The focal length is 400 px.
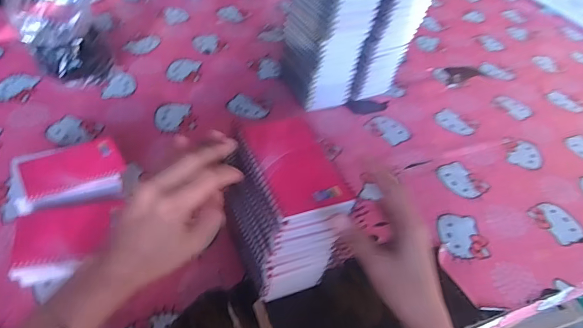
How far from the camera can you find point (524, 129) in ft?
2.896

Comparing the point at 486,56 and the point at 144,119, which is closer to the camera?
the point at 144,119

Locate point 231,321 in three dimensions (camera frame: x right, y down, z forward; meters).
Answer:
(-0.075, 0.191, 0.487)

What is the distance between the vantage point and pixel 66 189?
1.698 ft

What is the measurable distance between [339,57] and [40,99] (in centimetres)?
56.1

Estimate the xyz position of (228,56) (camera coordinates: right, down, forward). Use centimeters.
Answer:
(-14.7, -24.8, 90.5)

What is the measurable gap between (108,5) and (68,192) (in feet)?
2.242

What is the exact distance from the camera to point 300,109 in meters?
0.797

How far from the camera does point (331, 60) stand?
73.3 centimetres

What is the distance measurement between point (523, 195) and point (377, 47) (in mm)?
369

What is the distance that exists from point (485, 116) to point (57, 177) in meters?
0.822

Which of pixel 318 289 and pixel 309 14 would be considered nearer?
pixel 318 289

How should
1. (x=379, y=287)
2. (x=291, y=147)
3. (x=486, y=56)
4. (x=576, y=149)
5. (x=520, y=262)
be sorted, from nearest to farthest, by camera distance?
(x=379, y=287)
(x=291, y=147)
(x=520, y=262)
(x=576, y=149)
(x=486, y=56)

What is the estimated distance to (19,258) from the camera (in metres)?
0.439

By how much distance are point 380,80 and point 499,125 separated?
0.265 metres

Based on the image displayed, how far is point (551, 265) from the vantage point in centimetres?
63.6

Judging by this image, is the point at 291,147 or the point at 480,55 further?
the point at 480,55

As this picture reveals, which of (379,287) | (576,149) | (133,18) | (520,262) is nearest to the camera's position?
(379,287)

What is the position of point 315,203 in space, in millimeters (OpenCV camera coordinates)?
(22, 39, 404)

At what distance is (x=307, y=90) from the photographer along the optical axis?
77.3 cm

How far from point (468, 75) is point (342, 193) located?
0.729m

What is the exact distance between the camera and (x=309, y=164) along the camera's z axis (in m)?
0.432

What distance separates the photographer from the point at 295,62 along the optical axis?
0.788 m
